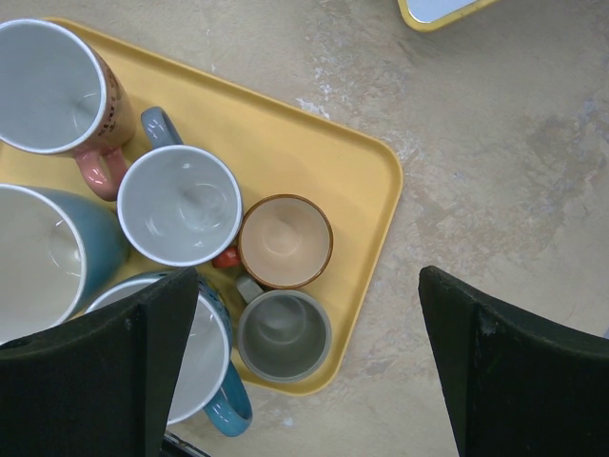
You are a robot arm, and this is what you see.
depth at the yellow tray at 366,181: 0.313 m
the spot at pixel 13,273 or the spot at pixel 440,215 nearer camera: The spot at pixel 13,273
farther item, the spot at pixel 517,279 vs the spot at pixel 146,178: The spot at pixel 517,279
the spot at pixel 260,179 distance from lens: 0.301 m
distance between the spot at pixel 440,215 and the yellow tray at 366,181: 0.073 m
